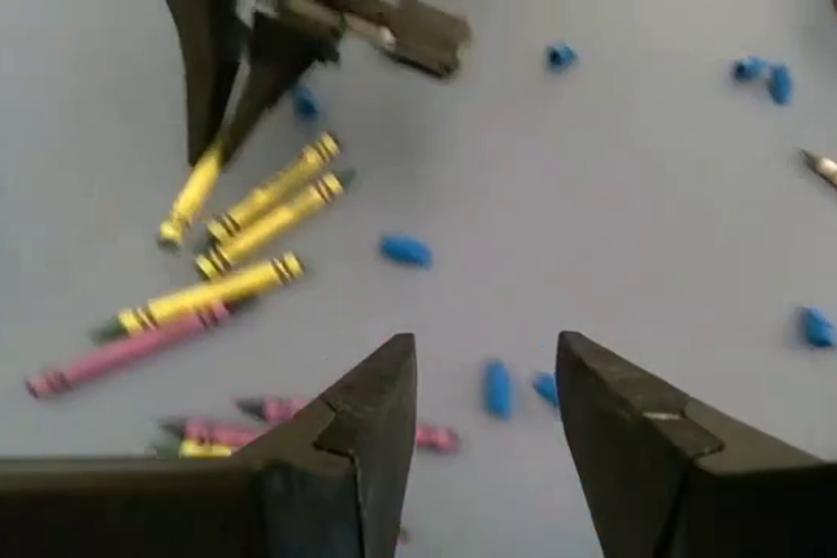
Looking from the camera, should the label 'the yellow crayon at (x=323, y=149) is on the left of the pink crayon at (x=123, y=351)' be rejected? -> yes
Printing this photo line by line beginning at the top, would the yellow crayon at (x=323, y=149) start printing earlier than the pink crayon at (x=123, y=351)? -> yes
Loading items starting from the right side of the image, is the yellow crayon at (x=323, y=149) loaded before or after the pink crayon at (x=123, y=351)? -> before
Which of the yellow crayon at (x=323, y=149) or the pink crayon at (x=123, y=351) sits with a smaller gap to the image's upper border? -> the yellow crayon
